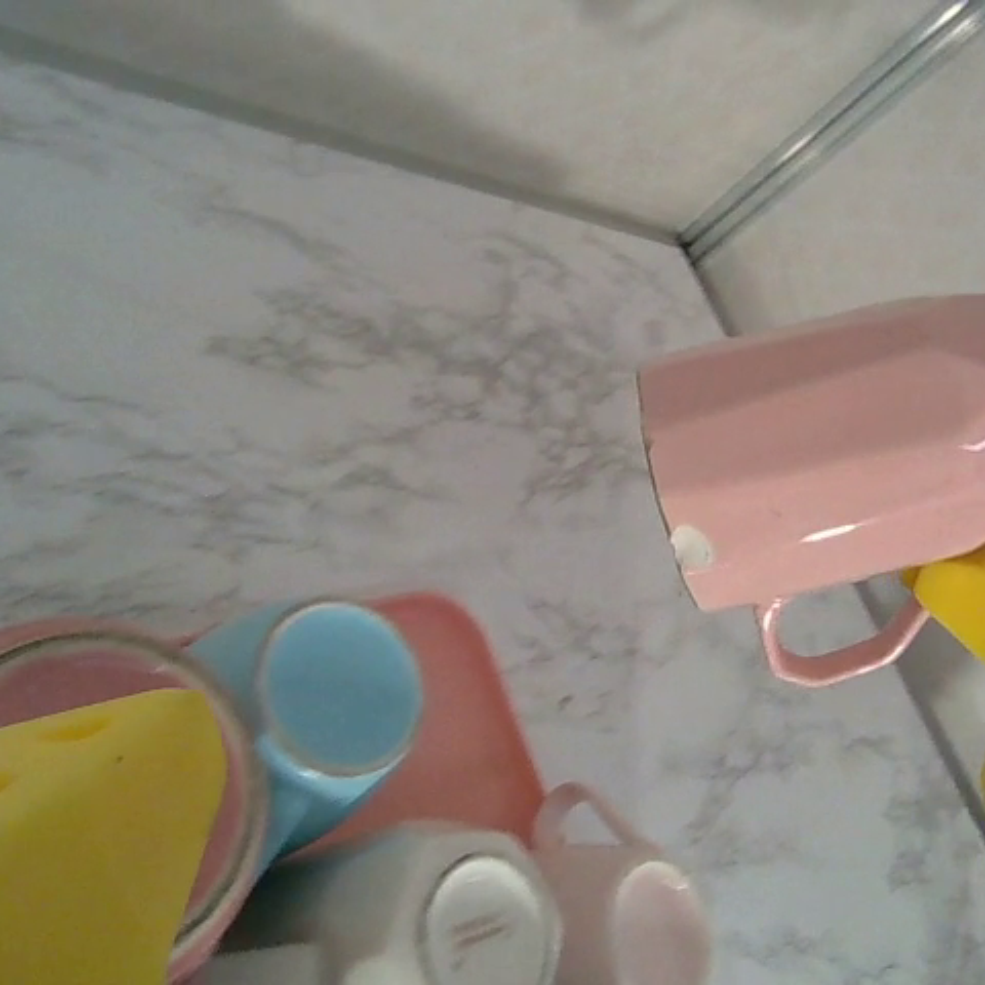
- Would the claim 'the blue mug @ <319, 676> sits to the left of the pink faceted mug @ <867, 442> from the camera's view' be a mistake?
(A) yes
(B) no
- B
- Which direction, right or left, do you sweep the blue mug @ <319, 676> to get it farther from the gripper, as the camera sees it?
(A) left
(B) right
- A
